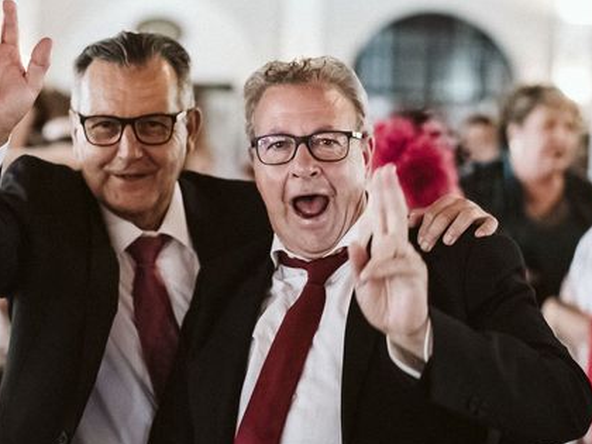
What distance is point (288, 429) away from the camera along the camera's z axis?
1662 millimetres

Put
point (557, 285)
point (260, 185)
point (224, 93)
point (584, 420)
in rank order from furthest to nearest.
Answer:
point (224, 93) > point (557, 285) > point (260, 185) > point (584, 420)

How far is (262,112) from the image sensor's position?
70.9 inches

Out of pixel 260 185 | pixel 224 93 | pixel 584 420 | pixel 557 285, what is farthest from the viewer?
pixel 224 93

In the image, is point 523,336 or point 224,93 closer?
point 523,336

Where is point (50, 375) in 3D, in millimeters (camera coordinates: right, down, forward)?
(-449, 281, 1839)

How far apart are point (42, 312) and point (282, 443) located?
55 cm

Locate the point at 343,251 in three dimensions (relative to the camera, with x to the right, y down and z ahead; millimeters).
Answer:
(83, 52, 1790)

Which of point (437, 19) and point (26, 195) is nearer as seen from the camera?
point (26, 195)

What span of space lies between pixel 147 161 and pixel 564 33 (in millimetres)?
9050

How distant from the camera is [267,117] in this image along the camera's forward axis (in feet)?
5.86

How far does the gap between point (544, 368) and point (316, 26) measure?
8.82 m

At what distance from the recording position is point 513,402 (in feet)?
4.74

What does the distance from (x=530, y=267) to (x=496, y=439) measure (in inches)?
83.8

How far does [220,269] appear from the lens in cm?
191

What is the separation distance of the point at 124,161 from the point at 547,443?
3.17 feet

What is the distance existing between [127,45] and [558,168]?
2.21 metres

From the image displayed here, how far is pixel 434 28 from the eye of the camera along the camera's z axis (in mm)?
10519

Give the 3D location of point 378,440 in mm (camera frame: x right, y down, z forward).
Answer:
(130, 344, 1598)

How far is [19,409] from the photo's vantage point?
72.6 inches

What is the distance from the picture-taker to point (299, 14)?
10002 millimetres

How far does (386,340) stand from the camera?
5.23ft

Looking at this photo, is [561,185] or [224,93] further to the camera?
[224,93]
